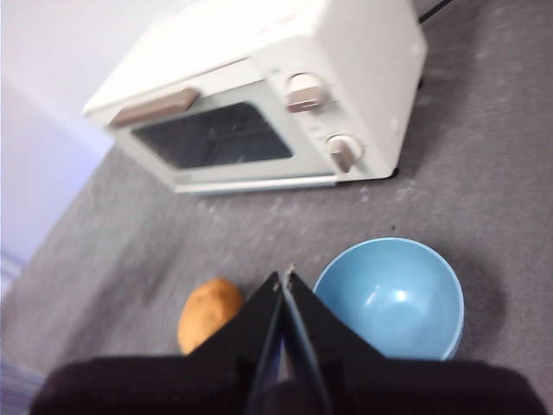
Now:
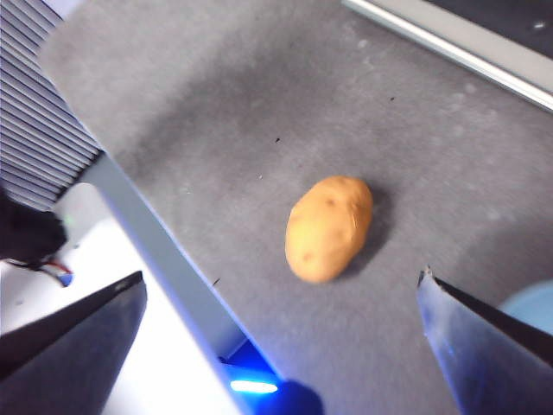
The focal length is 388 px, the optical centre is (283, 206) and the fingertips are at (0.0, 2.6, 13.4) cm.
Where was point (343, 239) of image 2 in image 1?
[215, 318]
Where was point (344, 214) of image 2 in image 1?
[210, 300]
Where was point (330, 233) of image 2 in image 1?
[204, 317]
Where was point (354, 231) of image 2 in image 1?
[222, 308]
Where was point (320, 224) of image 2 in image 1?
[195, 315]
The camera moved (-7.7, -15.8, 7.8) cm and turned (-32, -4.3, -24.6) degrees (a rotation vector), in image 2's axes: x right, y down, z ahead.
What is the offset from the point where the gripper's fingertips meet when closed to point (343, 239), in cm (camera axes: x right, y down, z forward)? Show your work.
Same point in image 1: (215, 318)
Lens distortion: small
Corrected for the turn = (215, 318) rotated by (32, 4.3, 24.6) degrees = (250, 69)
Disparity in y = 69 - 239 = -170 px
Pixels from centre = 69 - 206 = -137 px
Depth = (focal length * move down - pixels from centre * move ahead) / disparity = (388 * (-15.8) - (-137) * 7.8) / (-170) = (-6130.4 - (-1068.6)) / (-170) = -5061.8 / (-170) = 29.8 cm
Right of the camera = (x - centre x) * depth / focal length = (343 - 283) * 29.8 / 388 = 4.6 cm
Down from the camera = (y - centre y) * depth / focal length = (239 - 206) * 29.8 / 388 = 2.5 cm
Offset = (right, down, depth) - fingertips = (4.6, 2.5, 29.8) - (0.0, 2.6, 13.4) = (4.6, -0.1, 16.4) cm
Between the fingers? no
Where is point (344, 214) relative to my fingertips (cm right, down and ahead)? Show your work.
Same point in image 1: (210, 300)
Lens distortion: small
Corrected for the turn = (210, 300) rotated by (32, 4.3, 24.6) degrees = (252, 49)
Disparity in y = 49 - 214 = -165 px
Pixels from centre = 49 - 206 = -157 px
Depth = (focal length * move down - pixels from centre * move ahead) / disparity = (388 * (-15.8) - (-157) * 7.8) / (-165) = (-6130.4 - (-1224.6)) / (-165) = -4905.8 / (-165) = 29.7 cm
Right of the camera = (x - centre x) * depth / focal length = (344 - 283) * 29.7 / 388 = 4.7 cm
Down from the camera = (y - centre y) * depth / focal length = (214 - 206) * 29.7 / 388 = 0.6 cm
Offset = (right, down, depth) - fingertips = (4.7, 0.6, 29.7) - (0.0, 2.6, 13.4) = (4.7, -2.0, 16.3) cm
Between the fingers? no
